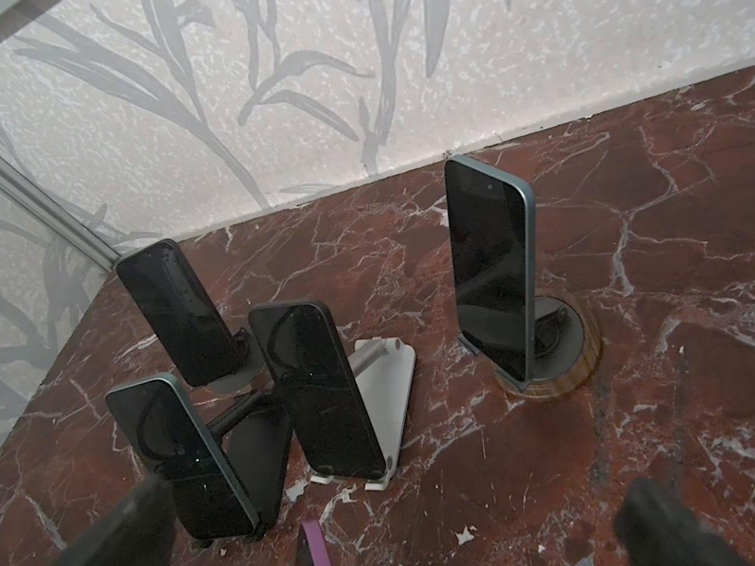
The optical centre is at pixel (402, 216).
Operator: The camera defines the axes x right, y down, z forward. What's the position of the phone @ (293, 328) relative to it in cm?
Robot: -6.9, 6.6, 33.6
